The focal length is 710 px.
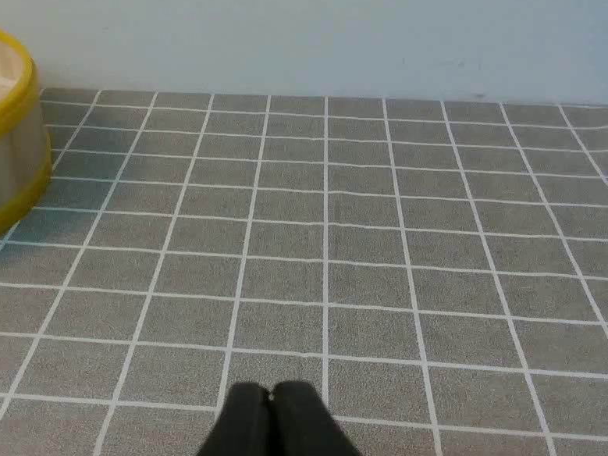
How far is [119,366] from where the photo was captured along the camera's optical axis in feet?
1.062

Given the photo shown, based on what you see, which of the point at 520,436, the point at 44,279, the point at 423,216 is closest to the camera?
the point at 520,436

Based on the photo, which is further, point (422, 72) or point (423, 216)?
point (422, 72)

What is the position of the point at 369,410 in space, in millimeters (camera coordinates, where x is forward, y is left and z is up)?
(308, -28, -79)

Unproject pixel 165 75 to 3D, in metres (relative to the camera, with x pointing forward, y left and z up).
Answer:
(0.597, 0.118, 0.129)

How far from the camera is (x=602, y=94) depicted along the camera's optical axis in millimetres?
614

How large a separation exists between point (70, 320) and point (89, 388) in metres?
0.050

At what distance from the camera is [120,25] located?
1.876 ft

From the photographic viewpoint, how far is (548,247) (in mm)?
425

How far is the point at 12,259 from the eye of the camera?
0.389 m

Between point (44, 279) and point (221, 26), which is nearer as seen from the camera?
point (44, 279)

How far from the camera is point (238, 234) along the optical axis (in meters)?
0.421

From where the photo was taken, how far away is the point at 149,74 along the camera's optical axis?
1.958 ft

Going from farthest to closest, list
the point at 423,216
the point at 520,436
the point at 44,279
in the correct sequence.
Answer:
the point at 423,216, the point at 44,279, the point at 520,436

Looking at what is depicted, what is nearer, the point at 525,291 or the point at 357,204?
the point at 525,291

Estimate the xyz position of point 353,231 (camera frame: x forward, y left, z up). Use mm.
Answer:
(429, -30, -2)

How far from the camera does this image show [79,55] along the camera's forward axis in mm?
587

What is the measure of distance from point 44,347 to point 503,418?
21.2 cm

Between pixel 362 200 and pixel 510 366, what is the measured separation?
160 mm

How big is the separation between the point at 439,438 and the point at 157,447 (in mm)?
117

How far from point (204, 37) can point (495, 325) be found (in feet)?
1.138

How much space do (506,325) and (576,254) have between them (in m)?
0.087

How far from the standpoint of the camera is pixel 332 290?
1.245ft
